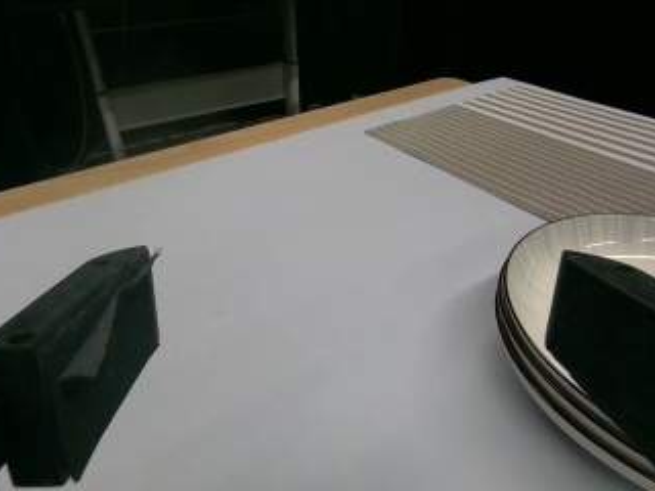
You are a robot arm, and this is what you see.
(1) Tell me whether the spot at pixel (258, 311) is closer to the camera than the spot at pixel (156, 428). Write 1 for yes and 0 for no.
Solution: 0
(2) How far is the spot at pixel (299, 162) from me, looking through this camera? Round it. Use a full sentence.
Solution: In this image, the depth of the spot at pixel (299, 162) is roughly 44 cm.
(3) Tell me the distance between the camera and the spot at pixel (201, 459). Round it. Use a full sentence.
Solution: Looking through the camera, the spot at pixel (201, 459) is about 20 cm away.
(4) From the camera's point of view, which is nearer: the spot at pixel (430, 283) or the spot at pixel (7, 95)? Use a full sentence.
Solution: In the depth comparison of the spot at pixel (430, 283) and the spot at pixel (7, 95), the closer one is the spot at pixel (430, 283).
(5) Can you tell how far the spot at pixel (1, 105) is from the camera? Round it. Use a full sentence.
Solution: The spot at pixel (1, 105) is at a depth of 132 cm.
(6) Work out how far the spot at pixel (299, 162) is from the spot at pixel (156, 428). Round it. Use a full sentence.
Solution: Between the spot at pixel (299, 162) and the spot at pixel (156, 428), the distance is 29 cm.
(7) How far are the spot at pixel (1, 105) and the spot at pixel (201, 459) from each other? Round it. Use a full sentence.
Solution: Measured in 3D, the distance from the spot at pixel (1, 105) to the spot at pixel (201, 459) is 156 cm.
